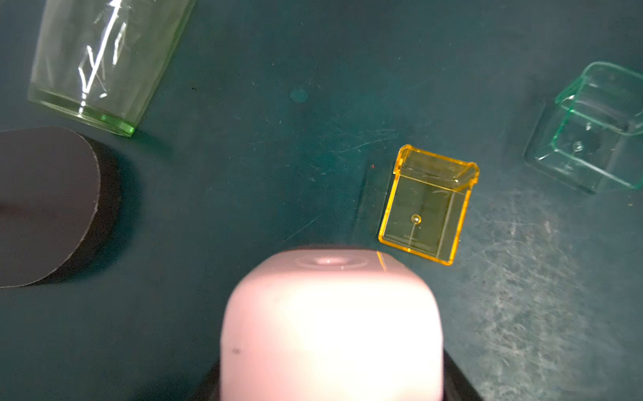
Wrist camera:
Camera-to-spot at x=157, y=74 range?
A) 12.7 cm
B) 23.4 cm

B

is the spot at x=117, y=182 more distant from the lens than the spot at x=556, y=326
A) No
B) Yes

B

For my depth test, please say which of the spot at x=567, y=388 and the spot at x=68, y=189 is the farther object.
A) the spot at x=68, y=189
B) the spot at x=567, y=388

A

